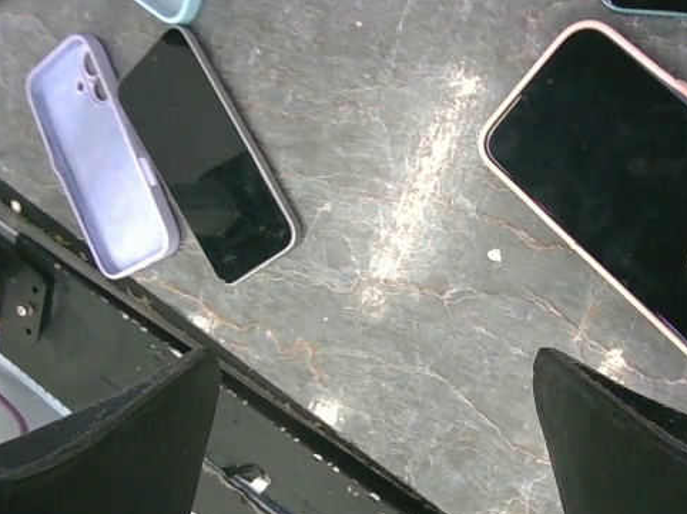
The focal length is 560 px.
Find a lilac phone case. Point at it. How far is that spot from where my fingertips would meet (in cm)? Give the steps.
Where the fingertips would meet: pixel (374, 362), depth ≈ 14.9 cm
Lilac phone case: pixel (99, 157), depth ≈ 37.4 cm
Ahead = object depth - fingertip depth = 37.4 - 14.9 = 22.5 cm
Right of the fingertips ≈ -18.9 cm
Down from the fingertips ≈ -10.7 cm
Total distance = √(ahead² + right² + down²) = √(22.5² + (-18.9)² + (-10.7)²) = 31.3 cm
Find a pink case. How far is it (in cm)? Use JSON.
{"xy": [663, 212], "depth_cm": 23.4}
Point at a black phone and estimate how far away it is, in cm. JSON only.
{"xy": [205, 157], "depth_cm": 33.2}
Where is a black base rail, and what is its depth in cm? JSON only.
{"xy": [287, 510], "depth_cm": 38.0}
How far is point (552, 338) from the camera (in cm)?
27.8
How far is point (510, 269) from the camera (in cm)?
27.9
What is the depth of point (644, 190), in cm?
23.5
